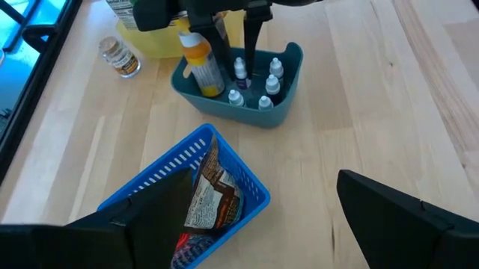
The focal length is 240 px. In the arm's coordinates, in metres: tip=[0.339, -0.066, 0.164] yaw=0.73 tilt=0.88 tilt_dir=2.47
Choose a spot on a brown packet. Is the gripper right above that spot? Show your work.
Brown packet: pixel (215, 210)
Where the gripper would land: (284, 232)
Offset right in the image ≈ -0.062 m
Offset up in the image ≈ 0.016 m
Image right, in the arm's axes = (cos(yaw), sin(yaw)) = (cos(0.73), sin(0.73)) = (0.745, 0.667)
Image up, in the arm's axes = (-sin(yaw), cos(yaw)) = (-0.667, 0.745)
Move = offset right × image right + offset up × image up = -0.062 × (0.745, 0.667) + 0.016 × (-0.667, 0.745) = (-0.057, -0.029) m
Goal = tip + move = (0.339, -0.066) + (-0.057, -0.029) = (0.282, -0.095) m
Length of the move = √((-0.057)² + (-0.029)²) = 0.064 m
Lined up (within 0.02 m)? 0.064 ≥ 0.02, so no
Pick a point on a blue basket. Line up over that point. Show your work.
Blue basket: pixel (183, 156)
Where the gripper would land: (284, 232)
Offset right in the image ≈ -0.105 m
Offset up in the image ≈ 0.081 m
Image right, in the arm's axes = (cos(yaw), sin(yaw)) = (cos(0.73), sin(0.73)) = (0.745, 0.667)
Image up, in the arm's axes = (-sin(yaw), cos(yaw)) = (-0.667, 0.745)
Move = offset right × image right + offset up × image up = -0.105 × (0.745, 0.667) + 0.081 × (-0.667, 0.745) = (-0.132, -0.010) m
Goal = tip + move = (0.339, -0.066) + (-0.132, -0.010) = (0.207, -0.076) m
Length of the move = √((-0.132)² + (-0.010)²) = 0.132 m
Lined up before moving (within 0.02 m)? 0.132 ≥ 0.02, so no
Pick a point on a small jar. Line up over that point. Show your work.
Small jar: pixel (118, 56)
Where the gripper would land: (284, 232)
Offset right in the image ≈ -0.236 m
Offset up in the image ≈ 0.263 m
Image right, in the arm's axes = (cos(yaw), sin(yaw)) = (cos(0.73), sin(0.73)) = (0.745, 0.667)
Image up, in the arm's axes = (-sin(yaw), cos(yaw)) = (-0.667, 0.745)
Move = offset right × image right + offset up × image up = -0.236 × (0.745, 0.667) + 0.263 × (-0.667, 0.745) = (-0.351, 0.039) m
Goal = tip + move = (0.339, -0.066) + (-0.351, 0.039) = (-0.012, -0.027) m
Length of the move = √((-0.351)² + 0.039²) = 0.353 m
Lined up before moving (within 0.02 m)? 0.353 ≥ 0.02, so no
